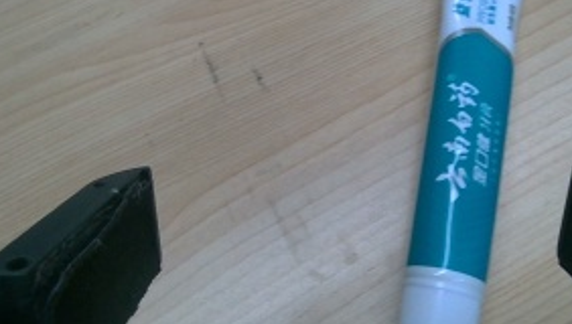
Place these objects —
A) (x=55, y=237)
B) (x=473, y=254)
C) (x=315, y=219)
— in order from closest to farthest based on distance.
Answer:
(x=55, y=237) < (x=473, y=254) < (x=315, y=219)

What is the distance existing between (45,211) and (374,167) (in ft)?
0.530

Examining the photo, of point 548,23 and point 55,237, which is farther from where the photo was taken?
point 548,23

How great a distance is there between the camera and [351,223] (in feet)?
0.631

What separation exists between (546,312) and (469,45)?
115mm

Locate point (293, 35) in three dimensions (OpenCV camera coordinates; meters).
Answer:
(0.004, -0.068, 0.236)

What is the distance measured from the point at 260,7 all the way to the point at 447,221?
157 millimetres

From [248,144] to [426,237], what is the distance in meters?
0.096

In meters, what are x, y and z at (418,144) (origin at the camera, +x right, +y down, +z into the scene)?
(0.061, -0.008, 0.200)

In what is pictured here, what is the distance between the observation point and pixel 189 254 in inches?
7.95

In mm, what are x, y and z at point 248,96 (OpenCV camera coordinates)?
(-19, -34, 227)

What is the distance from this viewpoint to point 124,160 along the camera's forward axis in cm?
22.7

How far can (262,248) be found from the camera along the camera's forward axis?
196 mm

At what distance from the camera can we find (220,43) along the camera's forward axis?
0.796ft

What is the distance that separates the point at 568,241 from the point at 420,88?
134 mm

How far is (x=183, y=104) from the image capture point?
233 millimetres

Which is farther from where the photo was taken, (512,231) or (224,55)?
(224,55)

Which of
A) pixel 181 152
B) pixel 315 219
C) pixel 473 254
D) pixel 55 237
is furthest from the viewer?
pixel 181 152

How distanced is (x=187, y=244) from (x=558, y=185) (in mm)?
165

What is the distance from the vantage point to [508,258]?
174 millimetres

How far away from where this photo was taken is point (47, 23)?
0.271 m

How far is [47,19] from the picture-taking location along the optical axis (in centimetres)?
27.2

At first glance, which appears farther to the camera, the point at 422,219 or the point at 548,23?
the point at 548,23
